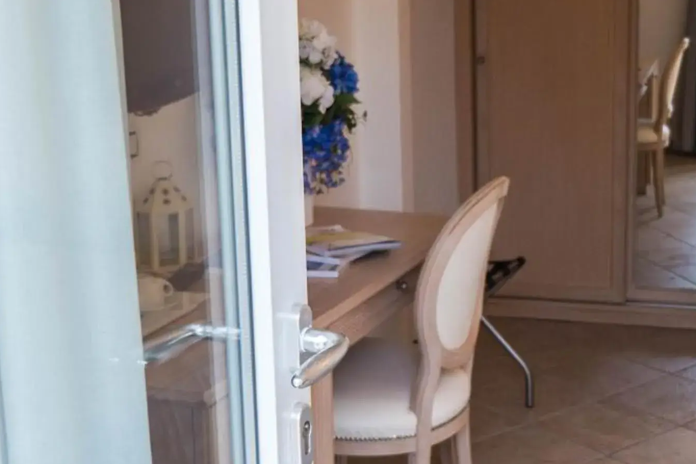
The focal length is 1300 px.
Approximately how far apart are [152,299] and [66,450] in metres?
0.16

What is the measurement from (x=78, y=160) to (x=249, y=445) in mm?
337

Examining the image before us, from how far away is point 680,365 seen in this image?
4350mm

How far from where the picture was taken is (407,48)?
158 inches

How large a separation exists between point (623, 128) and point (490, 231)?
2.11 m

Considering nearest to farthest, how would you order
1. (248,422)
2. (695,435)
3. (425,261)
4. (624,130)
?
(248,422)
(425,261)
(695,435)
(624,130)

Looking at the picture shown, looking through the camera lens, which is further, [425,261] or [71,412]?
[425,261]

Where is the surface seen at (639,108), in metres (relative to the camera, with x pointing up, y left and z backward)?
(0.46, -1.08, -4.73)

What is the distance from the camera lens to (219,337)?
127 centimetres

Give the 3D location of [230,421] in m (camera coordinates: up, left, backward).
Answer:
(-0.18, 0.11, -1.28)

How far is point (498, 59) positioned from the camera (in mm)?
4839

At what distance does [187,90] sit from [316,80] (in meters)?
1.54

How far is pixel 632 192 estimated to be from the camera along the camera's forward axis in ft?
15.7

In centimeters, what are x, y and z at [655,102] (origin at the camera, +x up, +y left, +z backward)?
(48, -114, -473)

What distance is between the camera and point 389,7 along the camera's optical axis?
3.92 metres

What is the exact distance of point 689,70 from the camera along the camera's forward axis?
15.3 feet

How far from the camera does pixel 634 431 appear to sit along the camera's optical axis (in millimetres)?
3769

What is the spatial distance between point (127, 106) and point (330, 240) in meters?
1.75

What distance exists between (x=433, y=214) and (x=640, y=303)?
1.65m

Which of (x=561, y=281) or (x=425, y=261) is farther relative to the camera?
(x=561, y=281)

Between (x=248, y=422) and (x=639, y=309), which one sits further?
(x=639, y=309)

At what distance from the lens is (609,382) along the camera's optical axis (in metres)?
4.21

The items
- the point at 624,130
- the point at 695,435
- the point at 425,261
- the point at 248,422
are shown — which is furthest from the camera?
the point at 624,130
